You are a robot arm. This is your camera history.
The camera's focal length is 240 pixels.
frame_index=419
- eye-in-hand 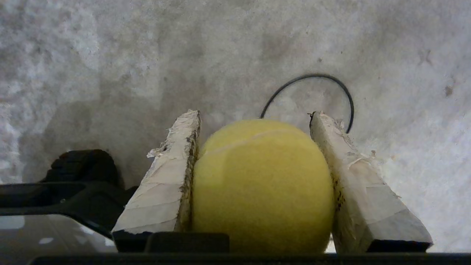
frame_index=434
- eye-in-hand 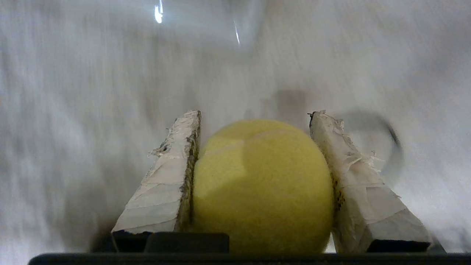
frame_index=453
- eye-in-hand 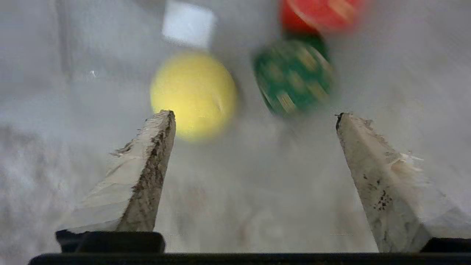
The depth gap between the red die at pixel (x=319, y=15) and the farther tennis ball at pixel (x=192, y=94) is 24 millimeters.
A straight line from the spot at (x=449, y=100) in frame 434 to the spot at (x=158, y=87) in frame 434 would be 416 millimeters long.
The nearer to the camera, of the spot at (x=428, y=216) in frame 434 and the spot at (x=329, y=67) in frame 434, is the spot at (x=329, y=67) in frame 434.
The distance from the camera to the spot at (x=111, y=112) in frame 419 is 491 millimeters.
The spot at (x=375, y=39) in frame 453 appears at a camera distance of 189 millimeters.
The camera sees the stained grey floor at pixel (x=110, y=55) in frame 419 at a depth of 457 millimeters.
